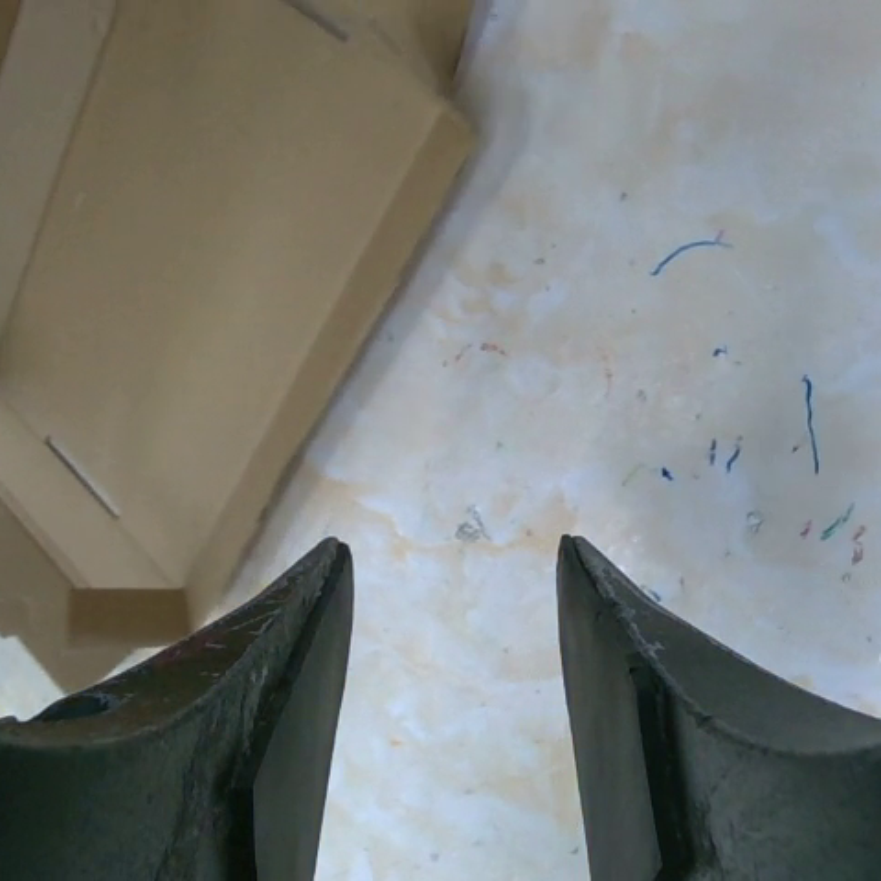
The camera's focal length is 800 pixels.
Input: sideways offset the plain brown corrugated-cardboard paper box at <224, 147> vs gripper
Roughly is fine. Reply in plain English.
Output: For the plain brown corrugated-cardboard paper box at <224, 147>: 8 cm to the left.
Input: If the gripper moves 13 cm in the direction it points, is it still short of the plain brown corrugated-cardboard paper box at <224, 147>, or not? True or false?
Output: true
